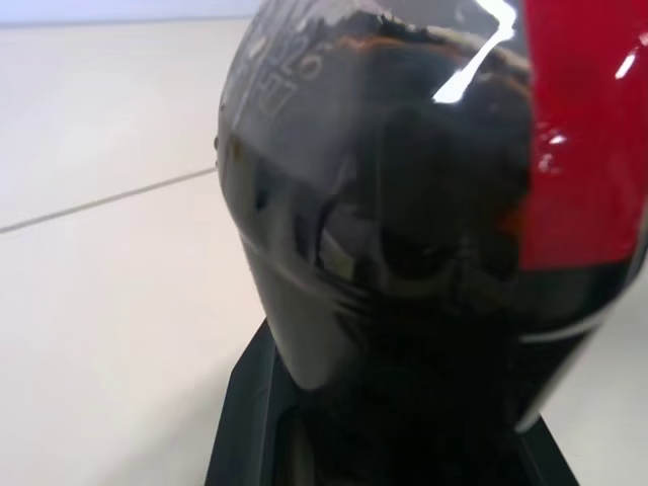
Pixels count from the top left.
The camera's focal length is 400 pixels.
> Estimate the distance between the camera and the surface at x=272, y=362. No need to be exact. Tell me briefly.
About 3 in.
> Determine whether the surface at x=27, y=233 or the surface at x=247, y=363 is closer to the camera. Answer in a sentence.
The surface at x=247, y=363 is closer to the camera.
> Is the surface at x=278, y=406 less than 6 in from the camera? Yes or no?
yes
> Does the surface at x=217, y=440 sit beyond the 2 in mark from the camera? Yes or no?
yes
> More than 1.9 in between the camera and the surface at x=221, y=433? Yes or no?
yes
